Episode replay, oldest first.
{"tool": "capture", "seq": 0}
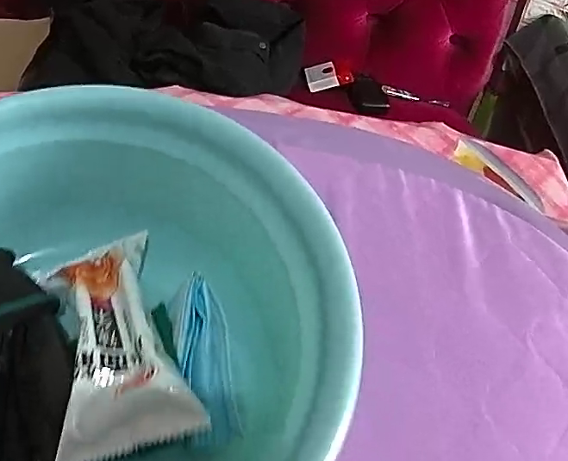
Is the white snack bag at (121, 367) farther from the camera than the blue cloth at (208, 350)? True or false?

false

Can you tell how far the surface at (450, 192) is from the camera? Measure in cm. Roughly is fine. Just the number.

40

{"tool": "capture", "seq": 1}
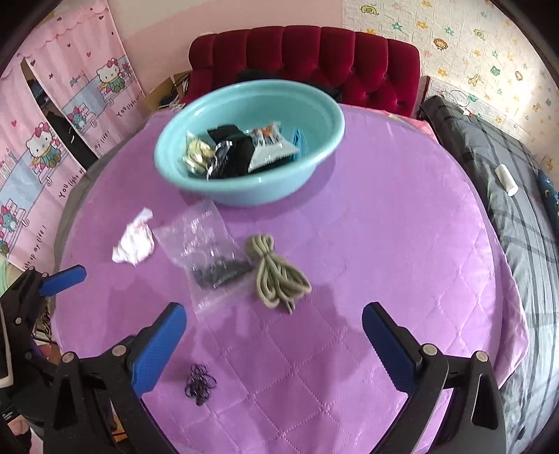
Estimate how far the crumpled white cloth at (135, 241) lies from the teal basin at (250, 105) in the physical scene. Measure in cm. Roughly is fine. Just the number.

31

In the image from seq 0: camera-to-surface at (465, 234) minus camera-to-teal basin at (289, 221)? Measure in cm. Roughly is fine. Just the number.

12

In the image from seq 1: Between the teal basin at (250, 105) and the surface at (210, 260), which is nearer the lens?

surface at (210, 260)

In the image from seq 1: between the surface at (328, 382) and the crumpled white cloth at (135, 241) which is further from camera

crumpled white cloth at (135, 241)

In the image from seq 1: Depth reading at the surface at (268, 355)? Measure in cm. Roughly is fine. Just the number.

22

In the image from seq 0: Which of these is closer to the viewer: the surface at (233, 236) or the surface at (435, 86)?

surface at (233, 236)

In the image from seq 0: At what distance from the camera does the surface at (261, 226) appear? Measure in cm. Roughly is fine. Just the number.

26

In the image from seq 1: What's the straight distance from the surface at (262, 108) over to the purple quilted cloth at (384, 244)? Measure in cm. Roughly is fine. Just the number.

32

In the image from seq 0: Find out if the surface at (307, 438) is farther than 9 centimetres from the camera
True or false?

true

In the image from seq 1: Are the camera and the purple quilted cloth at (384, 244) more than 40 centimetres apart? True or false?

false

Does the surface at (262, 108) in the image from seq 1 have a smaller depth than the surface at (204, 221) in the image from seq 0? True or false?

false

